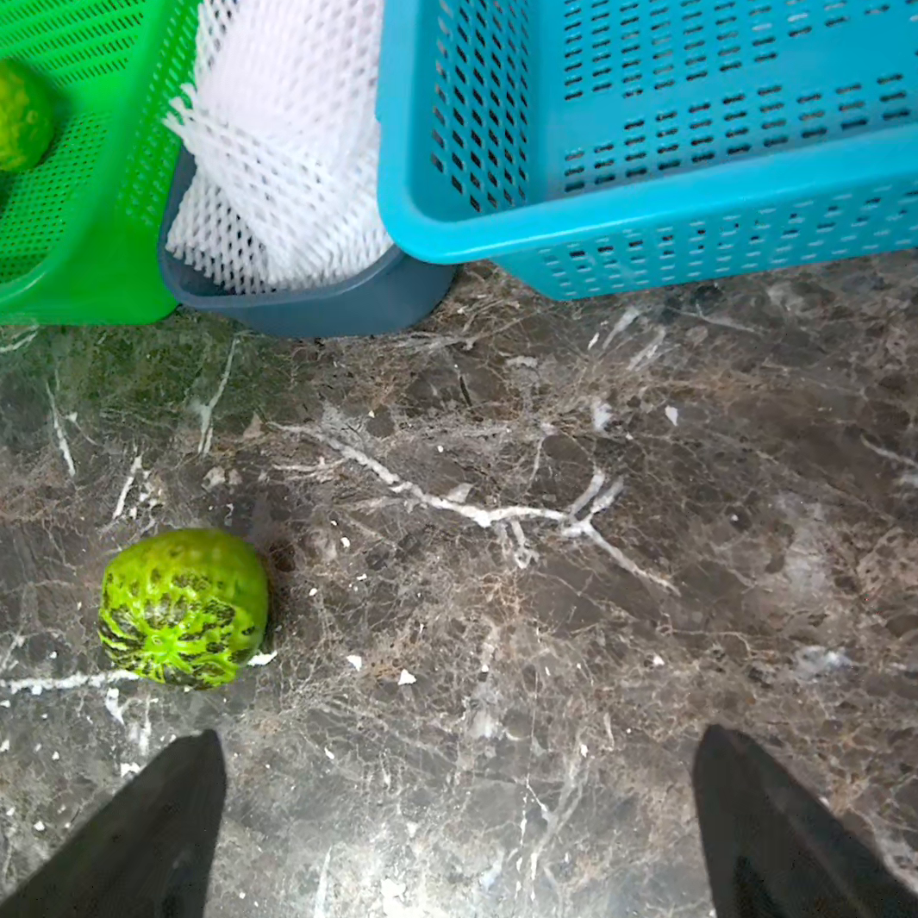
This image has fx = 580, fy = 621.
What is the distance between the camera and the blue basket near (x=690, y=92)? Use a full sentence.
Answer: The distance from the camera to the blue basket near (x=690, y=92) is 288 mm.
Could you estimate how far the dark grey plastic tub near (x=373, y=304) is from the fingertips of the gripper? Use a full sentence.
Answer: The separation between the fingertips and the dark grey plastic tub near (x=373, y=304) measures 217 mm.
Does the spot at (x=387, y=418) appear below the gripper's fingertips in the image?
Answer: No.
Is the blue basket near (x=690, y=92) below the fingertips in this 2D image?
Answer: No.
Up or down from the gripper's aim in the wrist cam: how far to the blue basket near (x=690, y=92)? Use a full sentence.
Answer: Measured in the wrist cam image, the blue basket near (x=690, y=92)'s vertical distance from the end effector's aim line is 101 mm up.
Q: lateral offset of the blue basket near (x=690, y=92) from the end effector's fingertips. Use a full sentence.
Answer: I need to move sideways to line up with the blue basket near (x=690, y=92), and the move is 117 mm to the right.
